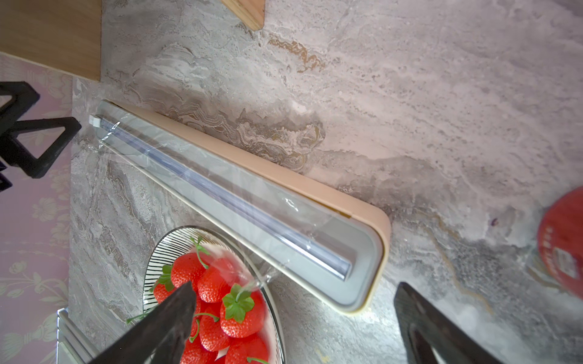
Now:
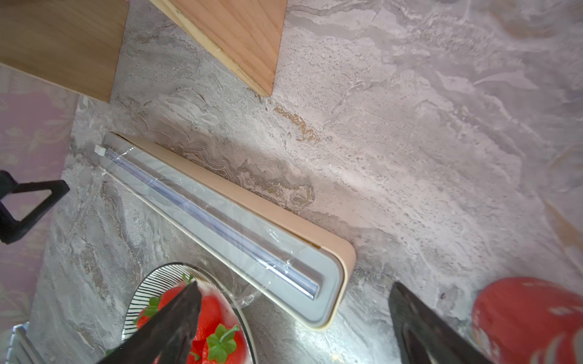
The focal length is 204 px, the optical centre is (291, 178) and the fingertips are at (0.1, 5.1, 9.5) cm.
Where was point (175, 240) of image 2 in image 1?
[183, 209]
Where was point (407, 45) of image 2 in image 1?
out of view
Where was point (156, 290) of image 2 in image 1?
[167, 259]
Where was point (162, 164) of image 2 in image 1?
[158, 129]
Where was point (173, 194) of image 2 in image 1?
[172, 163]
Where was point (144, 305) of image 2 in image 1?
[158, 275]
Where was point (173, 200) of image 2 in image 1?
[173, 169]
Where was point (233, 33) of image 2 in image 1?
out of view
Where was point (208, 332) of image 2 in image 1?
[223, 292]
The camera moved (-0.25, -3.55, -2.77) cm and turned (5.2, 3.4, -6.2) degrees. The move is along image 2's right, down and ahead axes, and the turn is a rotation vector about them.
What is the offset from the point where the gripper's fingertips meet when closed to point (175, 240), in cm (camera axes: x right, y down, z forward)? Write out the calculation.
Same point in image 1: (183, 209)
Lens distortion: small, but non-square pixels can throw off triangulation
Estimated depth ~ 29.2 cm
Right of the camera ~ -16.6 cm
Down from the camera ~ 8.2 cm
From the fingertips = (right, down, depth) - fingertips = (-16.6, 8.2, 29.2) - (0.1, 5.1, 9.5) = (-16.7, 3.1, 19.7) cm
Between the fingers? no
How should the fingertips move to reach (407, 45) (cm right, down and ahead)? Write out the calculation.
Same point in image 1: out of view, so can't triangulate
Estimated depth ~ 19.4 cm
Right of the camera ~ 10.9 cm
Down from the camera ~ -11.7 cm
From the fingertips = (right, down, depth) - fingertips = (10.9, -11.7, 19.4) - (0.1, 5.1, 9.5) = (10.8, -16.8, 9.9) cm
Between the fingers? no
